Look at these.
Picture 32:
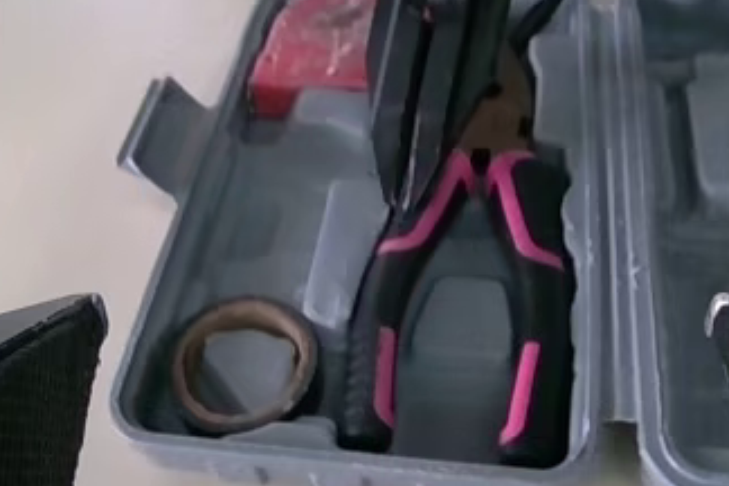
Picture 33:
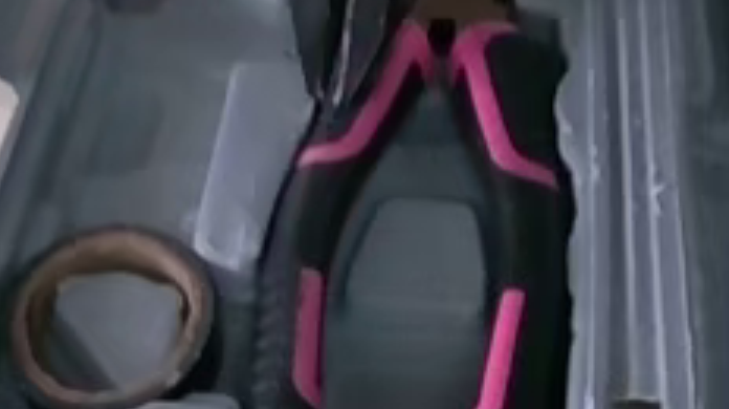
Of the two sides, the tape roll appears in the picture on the left.
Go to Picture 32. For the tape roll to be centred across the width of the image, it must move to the right.
